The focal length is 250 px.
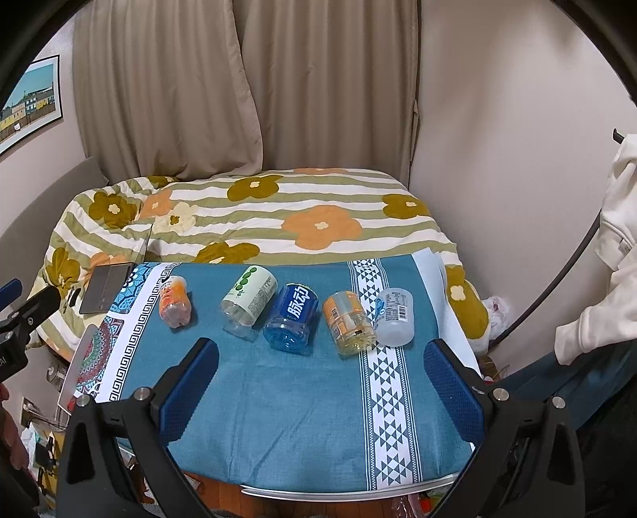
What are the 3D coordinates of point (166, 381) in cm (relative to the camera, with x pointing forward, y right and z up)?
(7.0, -5.6, -4.0)

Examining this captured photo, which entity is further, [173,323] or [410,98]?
[410,98]

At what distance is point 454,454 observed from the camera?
0.22 metres

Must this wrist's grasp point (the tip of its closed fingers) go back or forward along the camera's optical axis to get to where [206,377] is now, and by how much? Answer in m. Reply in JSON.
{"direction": "back", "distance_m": 0.036}

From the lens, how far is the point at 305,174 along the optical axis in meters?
1.21

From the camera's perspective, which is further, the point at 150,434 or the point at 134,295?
the point at 134,295

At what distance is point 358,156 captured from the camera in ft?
4.53

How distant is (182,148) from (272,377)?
4.975 feet

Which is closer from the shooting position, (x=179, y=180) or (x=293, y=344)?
(x=293, y=344)

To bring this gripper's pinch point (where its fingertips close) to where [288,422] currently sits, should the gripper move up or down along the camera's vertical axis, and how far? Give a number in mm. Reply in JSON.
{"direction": "down", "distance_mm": 161}

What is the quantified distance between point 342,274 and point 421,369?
232 mm

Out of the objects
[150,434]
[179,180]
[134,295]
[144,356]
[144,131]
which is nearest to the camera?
[150,434]

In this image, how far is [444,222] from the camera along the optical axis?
1064 mm

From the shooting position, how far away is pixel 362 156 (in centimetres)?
138.1

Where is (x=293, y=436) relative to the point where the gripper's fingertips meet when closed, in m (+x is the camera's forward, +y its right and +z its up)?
(0.131, -0.034, -0.173)

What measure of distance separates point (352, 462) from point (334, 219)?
825 millimetres

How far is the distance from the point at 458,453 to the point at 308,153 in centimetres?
151.9

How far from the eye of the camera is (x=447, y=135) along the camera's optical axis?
90.0 centimetres

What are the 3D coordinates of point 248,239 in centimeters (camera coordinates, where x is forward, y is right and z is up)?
(85.8, -25.6, 11.8)

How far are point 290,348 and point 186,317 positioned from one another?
0.19 meters

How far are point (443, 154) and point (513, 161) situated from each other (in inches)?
18.17

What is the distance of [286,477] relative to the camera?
0.22 metres

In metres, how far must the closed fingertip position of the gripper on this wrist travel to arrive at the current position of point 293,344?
0.22

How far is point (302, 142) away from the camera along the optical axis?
131.8 centimetres

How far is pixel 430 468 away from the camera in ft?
0.69

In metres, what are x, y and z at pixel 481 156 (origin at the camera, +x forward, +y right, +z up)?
(0.715, 0.627, 0.446)

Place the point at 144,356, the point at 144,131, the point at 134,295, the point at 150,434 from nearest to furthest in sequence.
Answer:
the point at 150,434 < the point at 144,356 < the point at 134,295 < the point at 144,131
